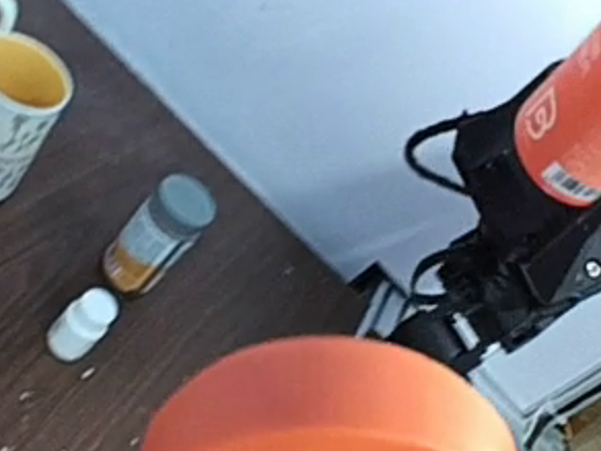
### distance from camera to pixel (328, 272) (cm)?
About 82.3 centimeters.

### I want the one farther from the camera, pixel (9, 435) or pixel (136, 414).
Pixel (136, 414).

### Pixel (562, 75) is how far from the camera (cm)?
About 24.0 centimeters.

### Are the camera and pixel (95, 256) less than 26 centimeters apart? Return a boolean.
False

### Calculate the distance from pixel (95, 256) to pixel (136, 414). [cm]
About 15.4 centimeters.

